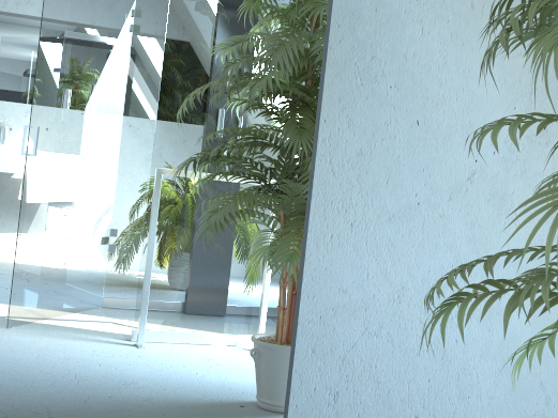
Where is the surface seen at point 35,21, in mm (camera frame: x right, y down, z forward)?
(-589, -454, 2290)

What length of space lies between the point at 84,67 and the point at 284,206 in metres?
0.63

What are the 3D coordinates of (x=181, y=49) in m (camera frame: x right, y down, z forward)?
(-0.25, -0.41, 2.41)

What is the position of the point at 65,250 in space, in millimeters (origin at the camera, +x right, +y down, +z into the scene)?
(-524, 102, 2352)

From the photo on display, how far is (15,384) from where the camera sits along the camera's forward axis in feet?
7.67

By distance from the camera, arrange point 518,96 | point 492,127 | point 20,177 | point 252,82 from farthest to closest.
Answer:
1. point 518,96
2. point 252,82
3. point 20,177
4. point 492,127

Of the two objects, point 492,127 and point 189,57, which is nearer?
point 492,127

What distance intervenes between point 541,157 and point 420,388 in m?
0.75

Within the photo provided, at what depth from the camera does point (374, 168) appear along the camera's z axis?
2.58 metres

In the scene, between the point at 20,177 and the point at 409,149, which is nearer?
the point at 20,177

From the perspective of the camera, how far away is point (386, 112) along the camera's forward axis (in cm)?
258

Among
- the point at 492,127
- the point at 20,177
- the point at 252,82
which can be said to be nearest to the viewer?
the point at 492,127

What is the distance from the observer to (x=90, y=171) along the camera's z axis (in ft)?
7.73

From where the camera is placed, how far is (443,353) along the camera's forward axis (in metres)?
2.69

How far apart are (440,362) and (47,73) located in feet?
4.36

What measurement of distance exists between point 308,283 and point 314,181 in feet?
0.90

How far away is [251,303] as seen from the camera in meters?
2.51

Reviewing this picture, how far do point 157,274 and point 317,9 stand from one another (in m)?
0.82

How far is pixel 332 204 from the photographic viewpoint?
2.55m

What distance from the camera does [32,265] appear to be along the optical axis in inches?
91.7

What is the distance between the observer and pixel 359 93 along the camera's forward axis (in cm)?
255

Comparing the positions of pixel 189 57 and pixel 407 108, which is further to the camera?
pixel 407 108

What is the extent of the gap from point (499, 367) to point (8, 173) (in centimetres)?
147
